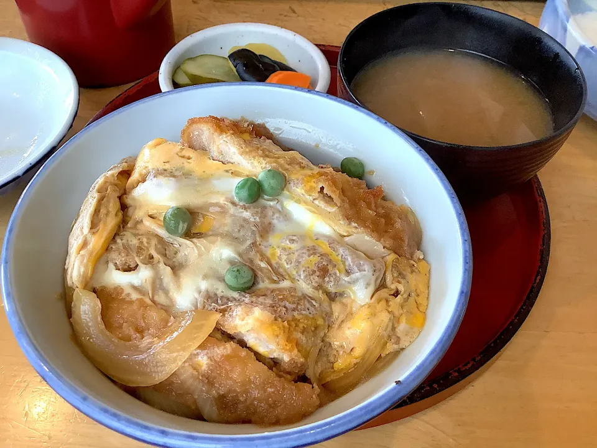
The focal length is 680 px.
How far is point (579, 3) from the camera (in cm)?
39.1
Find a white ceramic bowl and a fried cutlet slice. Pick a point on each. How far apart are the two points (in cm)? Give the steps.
White ceramic bowl: pixel (244, 37), depth ~ 38.7 cm
Fried cutlet slice: pixel (310, 183), depth ~ 26.3 cm
Difference in the image plane ~ 9.7 cm
Depth difference = 38.7 - 26.3 = 12.4 cm
Total distance = sqrt(difference in the image plane**2 + depth difference**2) = sqrt(9.7**2 + 12.4**2) = 15.7 cm
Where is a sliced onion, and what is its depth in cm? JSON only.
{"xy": [143, 352], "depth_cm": 23.3}
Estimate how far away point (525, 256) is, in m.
0.305
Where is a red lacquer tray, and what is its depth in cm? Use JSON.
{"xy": [494, 269], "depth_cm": 30.2}
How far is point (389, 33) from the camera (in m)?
0.329
